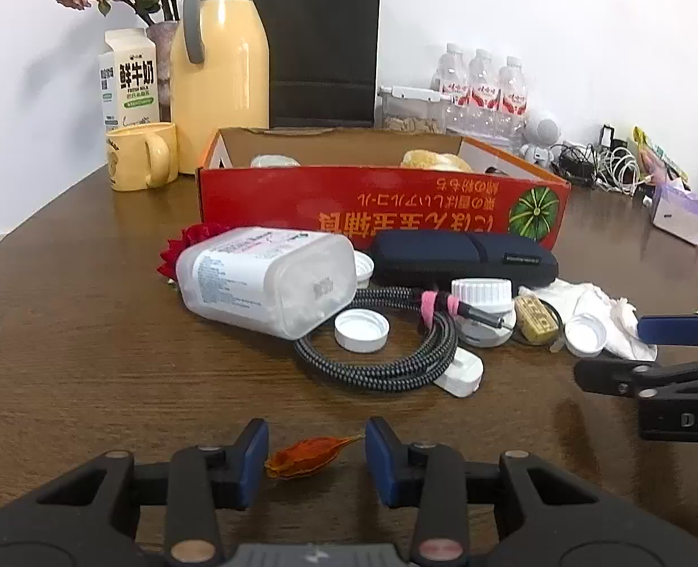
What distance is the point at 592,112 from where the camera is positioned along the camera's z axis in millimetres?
794

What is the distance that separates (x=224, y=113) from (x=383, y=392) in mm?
445

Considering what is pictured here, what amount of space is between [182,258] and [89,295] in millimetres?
98

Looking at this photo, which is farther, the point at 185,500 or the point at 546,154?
the point at 546,154

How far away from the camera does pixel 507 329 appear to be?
0.767 ft

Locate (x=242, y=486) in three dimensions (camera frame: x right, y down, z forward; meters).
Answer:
(-0.024, 0.047, 0.088)

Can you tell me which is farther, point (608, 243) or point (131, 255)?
point (608, 243)

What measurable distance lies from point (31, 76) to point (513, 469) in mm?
986

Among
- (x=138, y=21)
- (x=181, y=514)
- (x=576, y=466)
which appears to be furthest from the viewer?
(x=138, y=21)

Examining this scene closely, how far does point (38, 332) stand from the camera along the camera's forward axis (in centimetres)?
21.8

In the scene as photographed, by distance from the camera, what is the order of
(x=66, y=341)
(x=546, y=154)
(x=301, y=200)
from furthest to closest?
(x=546, y=154) > (x=301, y=200) > (x=66, y=341)

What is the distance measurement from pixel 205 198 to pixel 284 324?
0.144 m

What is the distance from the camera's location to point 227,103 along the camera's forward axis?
0.499 metres

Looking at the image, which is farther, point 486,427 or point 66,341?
point 66,341

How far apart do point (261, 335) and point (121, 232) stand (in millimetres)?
225

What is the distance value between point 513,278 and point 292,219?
0.167 meters

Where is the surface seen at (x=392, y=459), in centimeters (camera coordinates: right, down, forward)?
(1.1, 4.4, 10.0)

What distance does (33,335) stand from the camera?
8.46 inches

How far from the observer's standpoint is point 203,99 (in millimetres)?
487

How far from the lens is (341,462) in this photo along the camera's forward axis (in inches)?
6.38

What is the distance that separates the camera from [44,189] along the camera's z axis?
2.394 ft

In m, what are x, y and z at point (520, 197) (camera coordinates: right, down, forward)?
(0.150, -0.078, 0.346)

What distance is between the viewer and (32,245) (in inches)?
13.20
